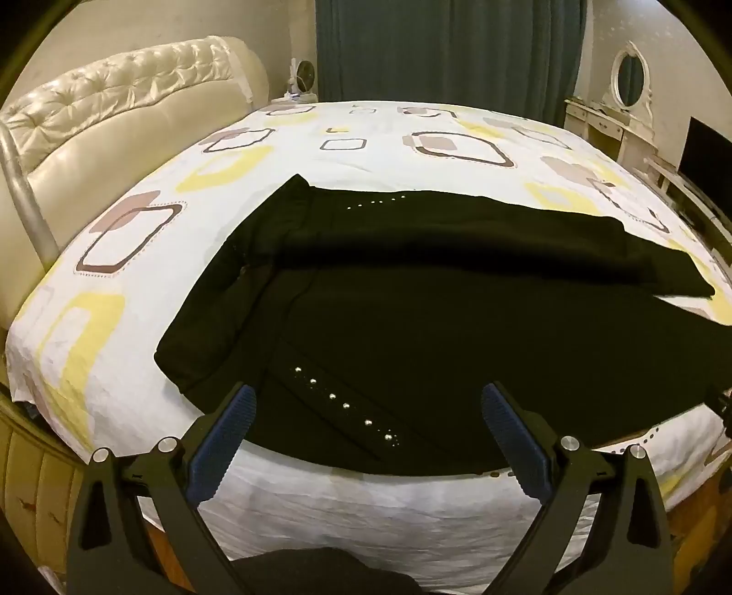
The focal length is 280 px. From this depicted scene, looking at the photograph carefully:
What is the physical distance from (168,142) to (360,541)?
1161 millimetres

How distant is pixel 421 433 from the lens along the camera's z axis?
0.526 feet

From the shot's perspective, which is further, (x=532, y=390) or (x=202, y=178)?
(x=202, y=178)

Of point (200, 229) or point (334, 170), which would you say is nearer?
point (200, 229)

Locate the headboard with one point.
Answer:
(114, 115)

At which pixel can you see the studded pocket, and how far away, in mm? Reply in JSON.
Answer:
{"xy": [342, 405], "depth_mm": 174}

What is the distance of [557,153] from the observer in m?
0.663

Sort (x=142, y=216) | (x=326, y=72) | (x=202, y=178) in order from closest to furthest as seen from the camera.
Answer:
1. (x=142, y=216)
2. (x=202, y=178)
3. (x=326, y=72)

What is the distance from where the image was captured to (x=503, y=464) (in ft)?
0.474

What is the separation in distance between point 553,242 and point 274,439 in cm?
33.8

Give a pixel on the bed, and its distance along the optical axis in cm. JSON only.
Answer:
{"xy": [150, 256], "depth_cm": 32.0}

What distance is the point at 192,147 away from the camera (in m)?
0.771

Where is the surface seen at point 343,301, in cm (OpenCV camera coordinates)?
(-2.1, -0.3, 23.8)

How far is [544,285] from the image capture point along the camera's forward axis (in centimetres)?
25.0

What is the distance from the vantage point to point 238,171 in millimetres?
516

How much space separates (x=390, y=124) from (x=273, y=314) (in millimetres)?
788

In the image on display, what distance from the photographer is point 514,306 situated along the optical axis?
23.2 centimetres

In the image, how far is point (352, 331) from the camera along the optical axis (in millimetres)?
216

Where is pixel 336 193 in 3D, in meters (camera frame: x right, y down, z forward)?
(-0.046, -0.162, 0.382)

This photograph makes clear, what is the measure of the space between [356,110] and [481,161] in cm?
76.1

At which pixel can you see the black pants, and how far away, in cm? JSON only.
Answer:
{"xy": [412, 320], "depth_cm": 22.3}
